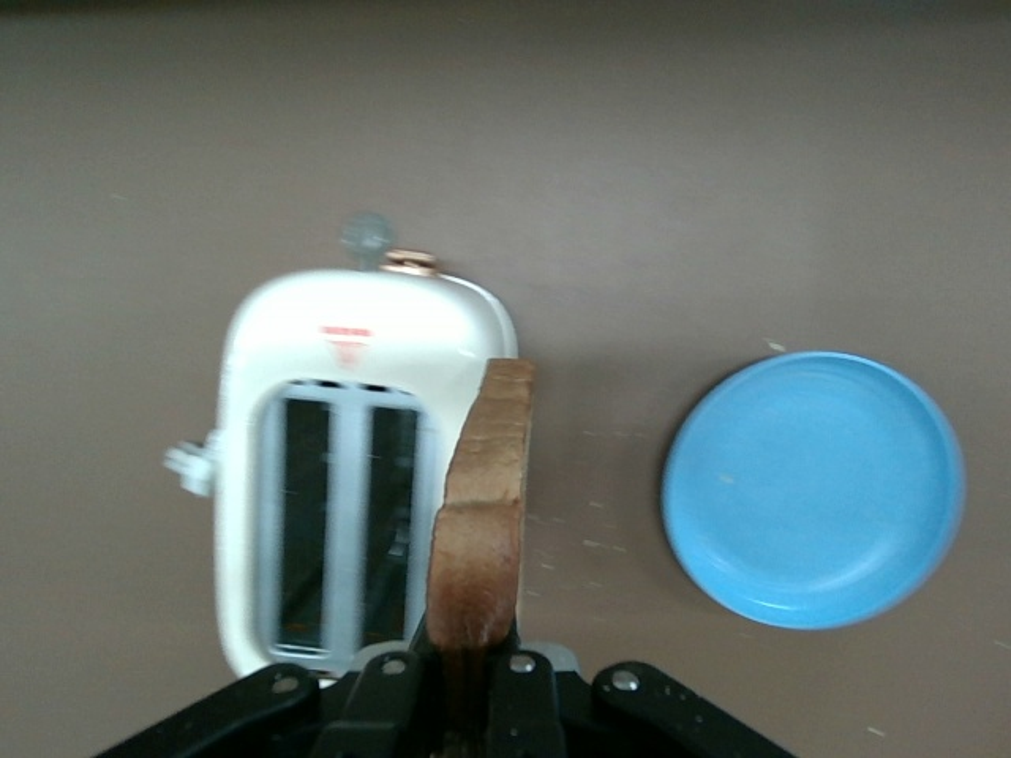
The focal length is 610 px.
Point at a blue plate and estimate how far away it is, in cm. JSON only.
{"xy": [812, 477], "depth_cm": 43.4}
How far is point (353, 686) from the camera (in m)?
0.12
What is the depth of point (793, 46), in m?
0.40
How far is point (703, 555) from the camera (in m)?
0.44
